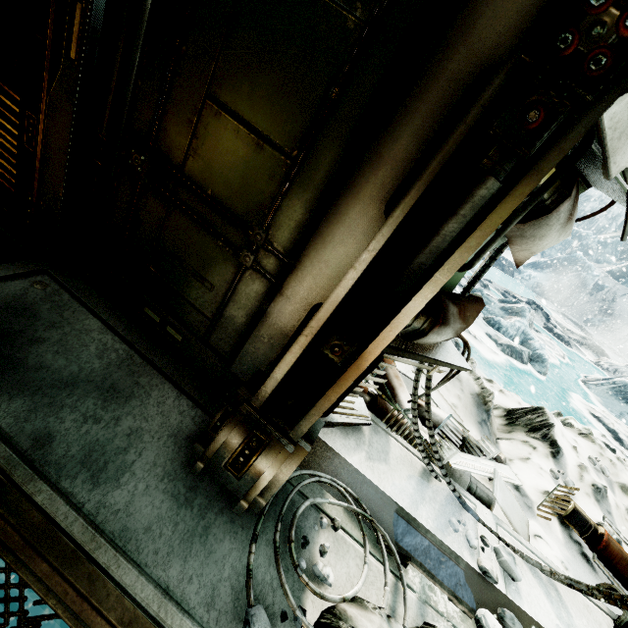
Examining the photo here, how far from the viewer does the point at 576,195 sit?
1.38m

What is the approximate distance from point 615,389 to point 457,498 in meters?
15.7

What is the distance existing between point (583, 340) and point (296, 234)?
29.7 meters

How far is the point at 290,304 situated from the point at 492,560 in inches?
90.8

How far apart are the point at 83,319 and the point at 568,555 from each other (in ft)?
15.1

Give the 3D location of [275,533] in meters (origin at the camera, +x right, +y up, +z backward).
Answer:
(-0.19, -1.08, -1.54)

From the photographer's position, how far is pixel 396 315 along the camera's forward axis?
117cm

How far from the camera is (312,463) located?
6.49ft

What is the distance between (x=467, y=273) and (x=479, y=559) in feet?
67.9

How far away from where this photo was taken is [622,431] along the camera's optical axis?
10469 mm

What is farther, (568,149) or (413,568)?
(413,568)

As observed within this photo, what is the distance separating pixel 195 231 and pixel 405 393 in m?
2.52

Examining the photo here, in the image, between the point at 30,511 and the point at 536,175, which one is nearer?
the point at 536,175

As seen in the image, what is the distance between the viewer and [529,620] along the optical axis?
6.51ft

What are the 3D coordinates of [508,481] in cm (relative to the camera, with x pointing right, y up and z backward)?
(178, -153, -287)

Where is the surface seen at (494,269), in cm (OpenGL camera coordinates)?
(1840, 456, -3209)

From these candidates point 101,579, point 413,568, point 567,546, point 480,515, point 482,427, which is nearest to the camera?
point 101,579

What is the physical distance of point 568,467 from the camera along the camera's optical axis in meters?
4.19

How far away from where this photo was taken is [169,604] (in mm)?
1185

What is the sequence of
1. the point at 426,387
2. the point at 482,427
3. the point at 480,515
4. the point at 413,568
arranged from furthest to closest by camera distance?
the point at 482,427, the point at 480,515, the point at 426,387, the point at 413,568

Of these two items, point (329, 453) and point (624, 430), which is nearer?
point (329, 453)

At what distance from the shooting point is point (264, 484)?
1.48 m

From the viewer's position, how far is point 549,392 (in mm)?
11102
